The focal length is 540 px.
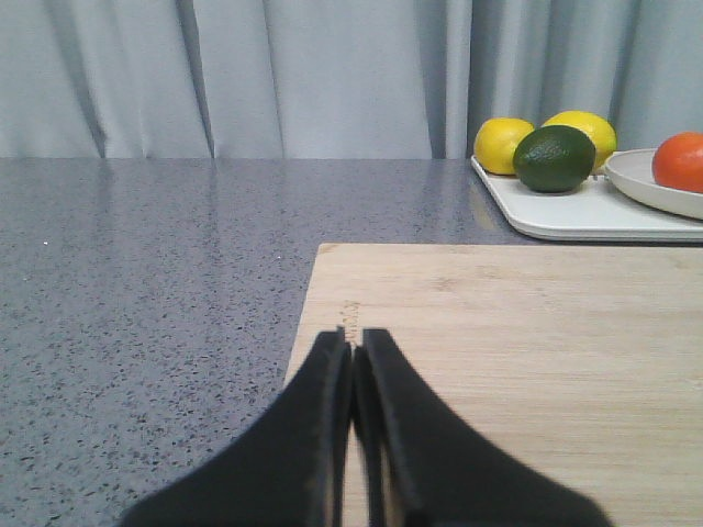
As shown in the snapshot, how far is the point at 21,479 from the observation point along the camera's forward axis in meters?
0.20

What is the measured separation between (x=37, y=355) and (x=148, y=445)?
10.5cm

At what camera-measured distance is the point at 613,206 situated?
0.49 m

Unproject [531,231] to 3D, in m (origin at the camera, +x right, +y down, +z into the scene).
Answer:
(0.141, -0.006, 0.425)

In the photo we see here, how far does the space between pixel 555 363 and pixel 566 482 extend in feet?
0.23

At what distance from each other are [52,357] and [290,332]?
0.12 m

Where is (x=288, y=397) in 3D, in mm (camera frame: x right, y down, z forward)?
(-10, 26, 88)

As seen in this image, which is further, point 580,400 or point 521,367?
point 521,367

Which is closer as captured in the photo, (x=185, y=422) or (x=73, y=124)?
(x=185, y=422)

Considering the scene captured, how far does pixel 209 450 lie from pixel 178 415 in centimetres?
2.9

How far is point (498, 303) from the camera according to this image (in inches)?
11.86

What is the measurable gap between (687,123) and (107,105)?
719mm

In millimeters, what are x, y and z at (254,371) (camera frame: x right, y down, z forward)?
(-49, 66, 267)

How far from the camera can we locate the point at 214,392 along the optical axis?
9.94 inches

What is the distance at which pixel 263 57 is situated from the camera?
63.7cm

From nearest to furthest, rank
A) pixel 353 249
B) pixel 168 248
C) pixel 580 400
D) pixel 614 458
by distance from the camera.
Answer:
pixel 614 458 → pixel 580 400 → pixel 353 249 → pixel 168 248

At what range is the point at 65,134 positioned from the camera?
0.68 meters

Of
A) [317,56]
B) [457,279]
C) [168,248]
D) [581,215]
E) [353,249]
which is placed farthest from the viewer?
[317,56]

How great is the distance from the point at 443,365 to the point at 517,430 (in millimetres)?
47

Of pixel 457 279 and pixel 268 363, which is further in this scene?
pixel 457 279

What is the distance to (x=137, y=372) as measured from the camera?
26.8cm

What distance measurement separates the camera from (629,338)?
0.878 ft

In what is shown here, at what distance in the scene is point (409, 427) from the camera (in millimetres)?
77
